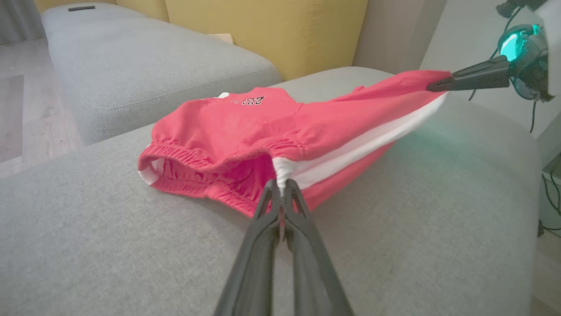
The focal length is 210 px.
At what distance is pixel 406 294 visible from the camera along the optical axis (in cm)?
16.4

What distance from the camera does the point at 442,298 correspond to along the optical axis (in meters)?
0.167

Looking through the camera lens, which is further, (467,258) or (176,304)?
(467,258)

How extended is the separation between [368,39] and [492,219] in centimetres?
78.9

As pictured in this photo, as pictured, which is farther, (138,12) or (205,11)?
(138,12)

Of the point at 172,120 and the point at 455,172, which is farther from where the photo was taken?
the point at 455,172

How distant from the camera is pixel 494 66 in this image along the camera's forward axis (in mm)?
230

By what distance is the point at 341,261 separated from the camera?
0.574 feet

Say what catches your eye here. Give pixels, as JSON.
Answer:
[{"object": "elastic", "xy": [281, 175]}]

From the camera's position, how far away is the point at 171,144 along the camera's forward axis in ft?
0.619

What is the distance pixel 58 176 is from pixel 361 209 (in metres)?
0.334

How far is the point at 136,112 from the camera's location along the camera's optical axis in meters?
0.461

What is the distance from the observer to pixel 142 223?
185 millimetres

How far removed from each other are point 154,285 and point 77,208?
4.74 inches

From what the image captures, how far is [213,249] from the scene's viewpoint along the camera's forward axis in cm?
17.2

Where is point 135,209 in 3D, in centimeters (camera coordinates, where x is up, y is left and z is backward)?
(-3.9, 13.5, -19.6)

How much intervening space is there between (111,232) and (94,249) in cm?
1.7

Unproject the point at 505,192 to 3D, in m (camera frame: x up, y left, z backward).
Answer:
(-0.032, -0.298, -0.270)
